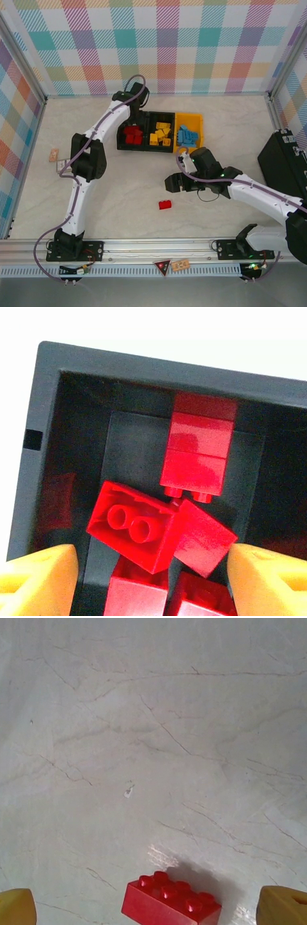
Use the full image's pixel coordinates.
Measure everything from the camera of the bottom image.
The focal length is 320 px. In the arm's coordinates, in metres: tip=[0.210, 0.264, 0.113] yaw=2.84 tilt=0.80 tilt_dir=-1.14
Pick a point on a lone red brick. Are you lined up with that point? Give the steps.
Lone red brick: pixel (172, 913)
Spot straight below the gripper: (248, 864)
Gap right in the image: about -0.033 m
Gap up in the image: about -0.025 m
Image right, in the arm's axes = (cos(yaw), sin(yaw)) = (cos(2.84), sin(2.84)) = (-0.955, 0.297)
Image up, in the arm's axes = (-sin(yaw), cos(yaw)) = (-0.297, -0.955)
Move = gap right * image right + gap up * image up = -0.033 * (-0.955, 0.297) + (-0.025) * (-0.297, -0.955) = (0.039, 0.014) m
New position = tip + move = (0.210, 0.264) + (0.039, 0.014) = (0.249, 0.278) m
Length of the move = sqrt(0.039^2 + 0.014^2) = 0.041 m
Lined up (within 0.02 m)? 0.041 >= 0.02, so no
